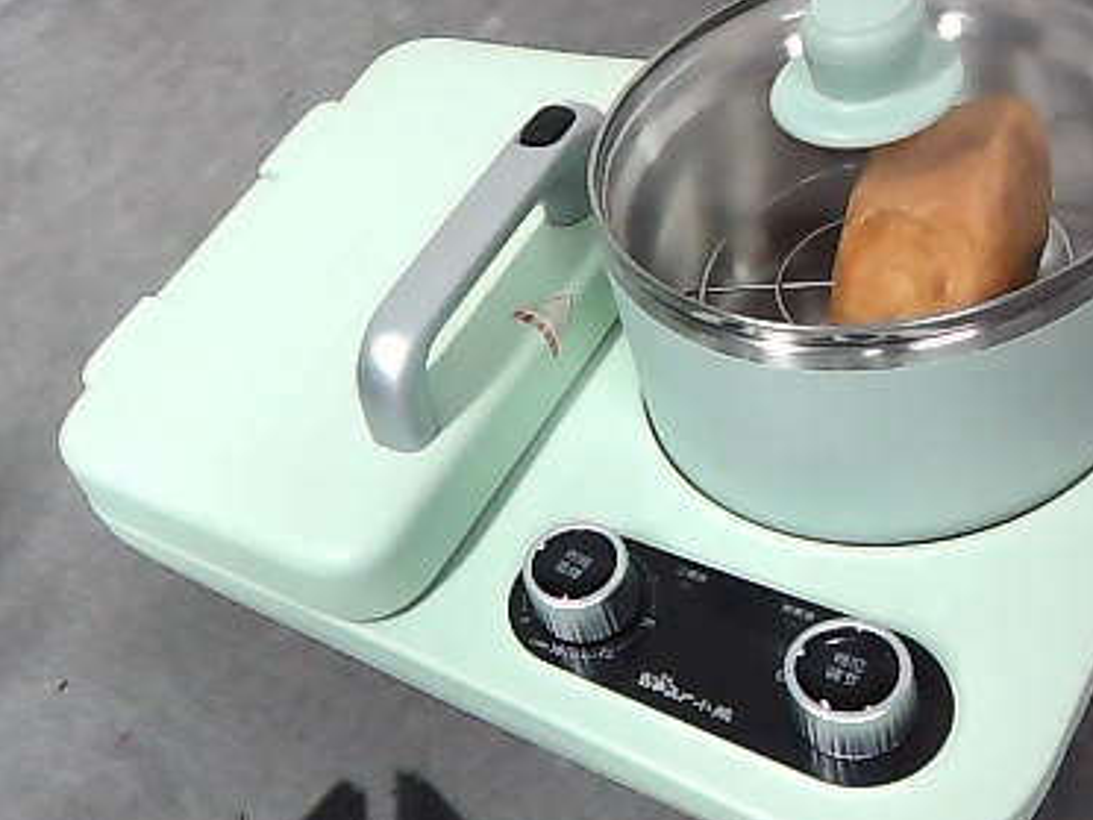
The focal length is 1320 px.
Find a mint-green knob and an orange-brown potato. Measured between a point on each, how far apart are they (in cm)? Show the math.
Mint-green knob: at (874, 77), depth: about 34.6 cm
Orange-brown potato: at (947, 216), depth: about 36.0 cm
Gap in the image plane: about 4.1 cm
Depth gap = 36.0 - 34.6 = 1.4 cm
Total distance = sqrt(gap in the image plane^2 + depth gap^2) = sqrt(4.1^2 + 1.4^2) = 4.3 cm
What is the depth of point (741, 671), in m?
0.383
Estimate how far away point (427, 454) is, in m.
0.432
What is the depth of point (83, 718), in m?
0.528
